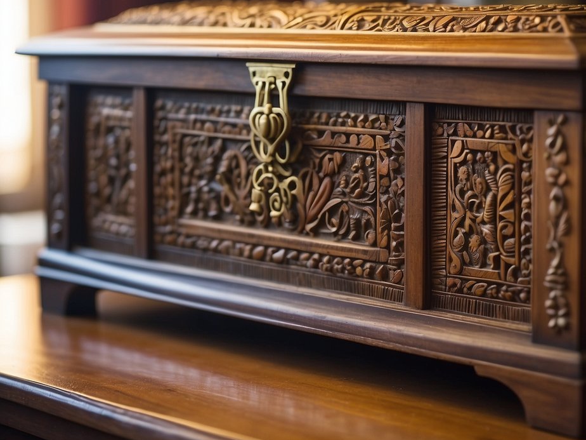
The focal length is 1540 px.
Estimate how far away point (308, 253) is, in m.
0.915
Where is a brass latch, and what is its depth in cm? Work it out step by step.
Pixel: (273, 141)
Edges: (269, 64), (275, 216)
Apparent size = √((275 − 269)² + (216 − 64)²) = 152 px
Real size ≈ 9.1 cm
Distance = focal length × real size ÷ apparent size = 1540 × 9.1 ÷ 152 = 92.2 cm
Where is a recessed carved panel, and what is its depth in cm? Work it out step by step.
Pixel: (322, 201)
Edges: (156, 159), (401, 217)
Apparent size = √((401 − 156)² + (217 − 159)²) = 252 px
Real size ≈ 14.9 cm
Distance = focal length × real size ÷ apparent size = 1540 × 14.9 ÷ 252 = 91.1 cm
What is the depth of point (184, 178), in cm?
98.4
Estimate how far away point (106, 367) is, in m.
0.926
